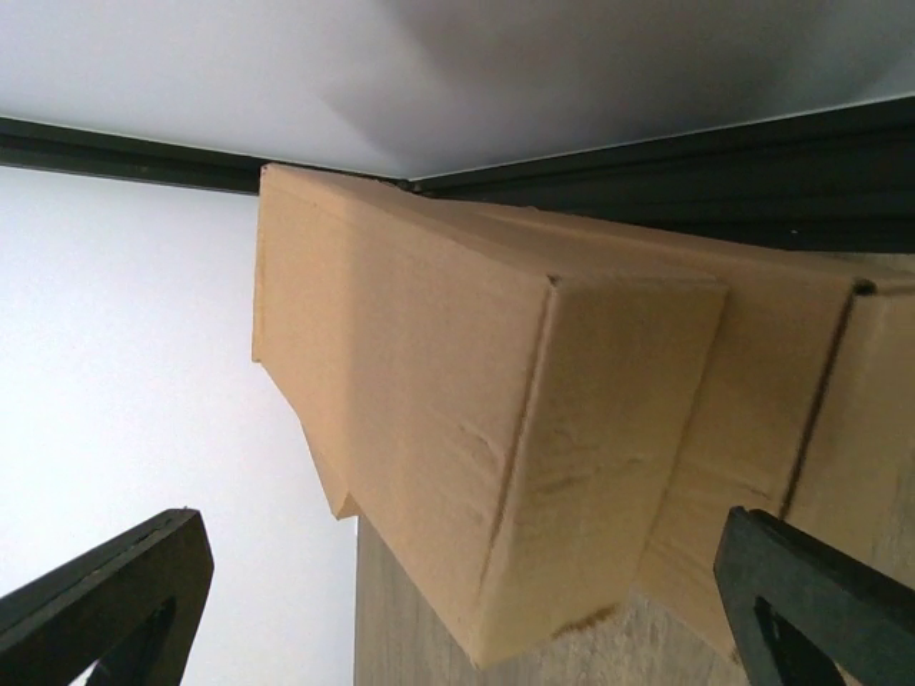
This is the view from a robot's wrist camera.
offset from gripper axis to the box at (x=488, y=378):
0.5 centimeters to the right; 1.8 centimeters up
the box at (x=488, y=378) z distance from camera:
11.1 centimeters
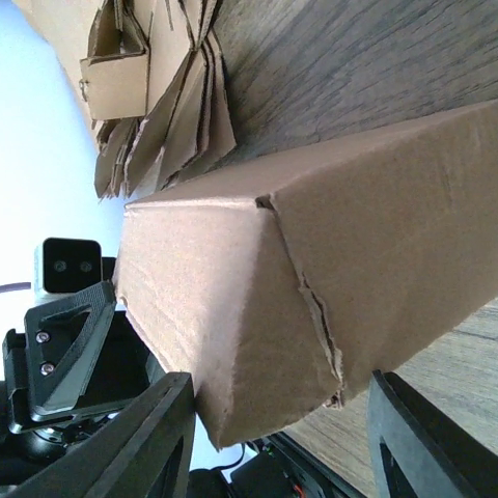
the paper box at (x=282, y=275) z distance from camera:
8.1 centimeters
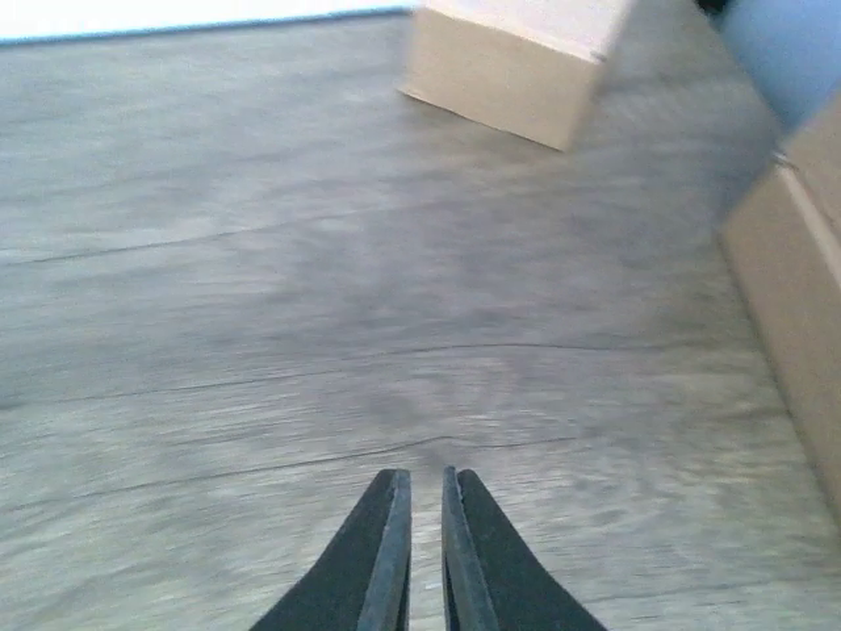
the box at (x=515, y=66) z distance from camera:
26.2 centimeters
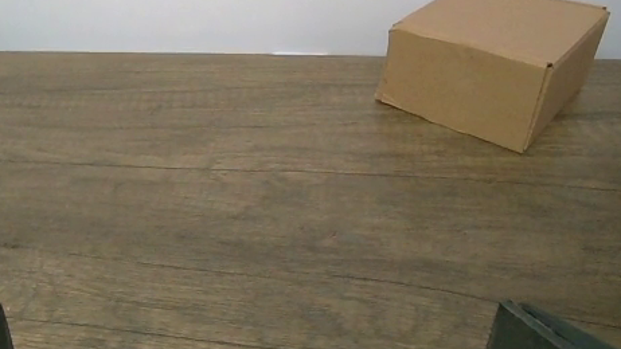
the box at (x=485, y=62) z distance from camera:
31.1 centimeters
